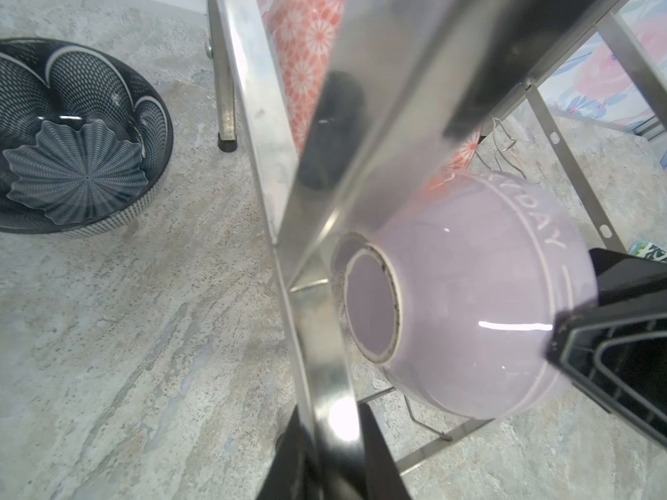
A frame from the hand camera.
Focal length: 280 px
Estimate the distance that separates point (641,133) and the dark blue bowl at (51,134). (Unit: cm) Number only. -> 93.7
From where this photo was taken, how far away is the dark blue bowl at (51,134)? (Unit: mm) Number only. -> 187
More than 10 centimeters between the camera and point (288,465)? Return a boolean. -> False
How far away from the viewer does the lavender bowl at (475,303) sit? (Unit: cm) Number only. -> 9.7
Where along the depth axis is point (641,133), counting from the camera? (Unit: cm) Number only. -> 58.7
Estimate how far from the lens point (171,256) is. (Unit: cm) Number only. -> 20.4
